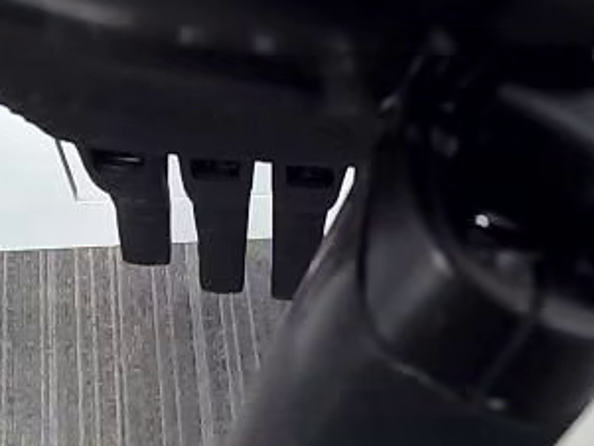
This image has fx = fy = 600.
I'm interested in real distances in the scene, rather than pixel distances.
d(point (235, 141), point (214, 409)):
0.599 m
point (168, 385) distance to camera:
0.633 m
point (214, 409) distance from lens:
0.628 m
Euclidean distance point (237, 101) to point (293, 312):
0.023 m
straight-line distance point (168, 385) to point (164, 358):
0.031 m
